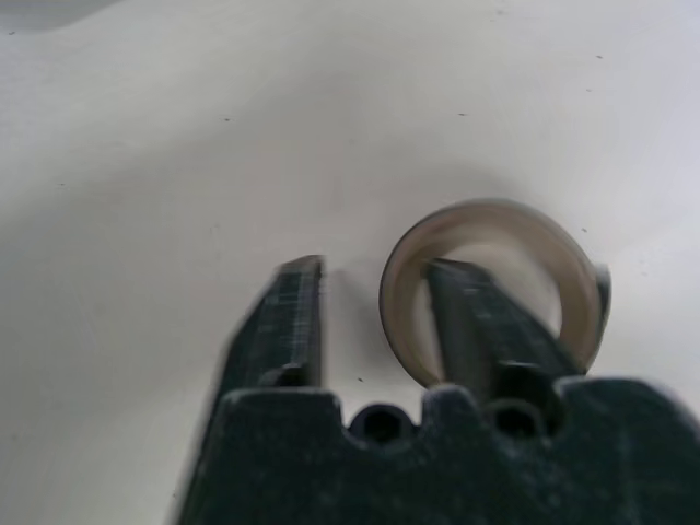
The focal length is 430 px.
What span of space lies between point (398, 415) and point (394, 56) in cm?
10.1

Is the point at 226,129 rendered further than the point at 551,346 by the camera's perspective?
Yes

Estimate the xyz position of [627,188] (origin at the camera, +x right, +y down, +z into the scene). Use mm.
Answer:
(82, -20, 126)

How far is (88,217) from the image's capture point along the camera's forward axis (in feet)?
0.386

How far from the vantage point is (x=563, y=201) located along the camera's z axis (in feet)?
0.403

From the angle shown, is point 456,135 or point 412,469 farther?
point 456,135

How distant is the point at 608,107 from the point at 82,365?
0.167 metres

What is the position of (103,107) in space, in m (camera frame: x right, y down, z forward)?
(-0.069, -0.042, 0.122)

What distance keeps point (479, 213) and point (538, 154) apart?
1.08 inches

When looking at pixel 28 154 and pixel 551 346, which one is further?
pixel 28 154

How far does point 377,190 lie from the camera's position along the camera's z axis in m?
0.121

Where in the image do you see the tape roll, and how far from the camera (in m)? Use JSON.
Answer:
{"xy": [571, 261], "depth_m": 0.116}

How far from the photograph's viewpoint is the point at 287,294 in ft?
0.303

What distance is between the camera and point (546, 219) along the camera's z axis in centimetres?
11.9

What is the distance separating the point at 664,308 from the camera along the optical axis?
0.392 ft

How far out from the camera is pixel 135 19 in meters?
0.126

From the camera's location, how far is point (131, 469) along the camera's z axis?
10.7cm

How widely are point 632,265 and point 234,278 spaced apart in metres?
0.111
